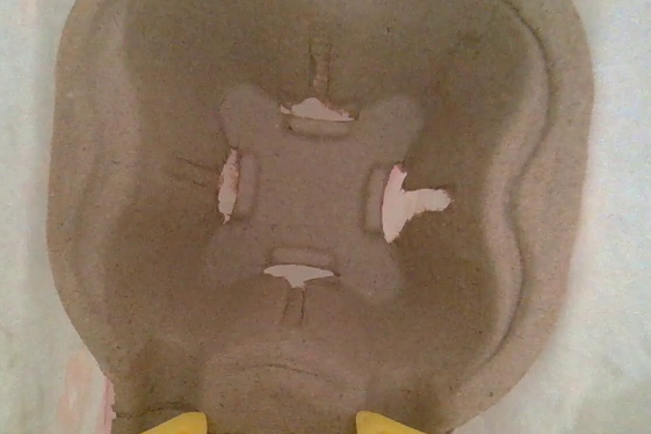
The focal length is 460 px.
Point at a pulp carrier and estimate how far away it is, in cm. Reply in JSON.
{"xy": [315, 223], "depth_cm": 12.9}
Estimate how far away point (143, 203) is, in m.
0.100
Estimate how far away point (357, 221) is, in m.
0.128
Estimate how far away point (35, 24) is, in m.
0.156
